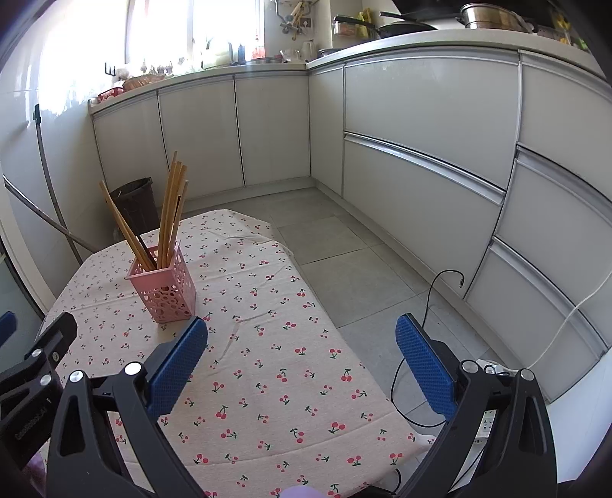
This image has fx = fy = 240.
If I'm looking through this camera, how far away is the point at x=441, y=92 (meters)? 0.41
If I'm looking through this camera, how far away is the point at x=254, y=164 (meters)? 1.24
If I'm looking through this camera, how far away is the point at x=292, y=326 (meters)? 0.32
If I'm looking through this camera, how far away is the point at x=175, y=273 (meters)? 0.29
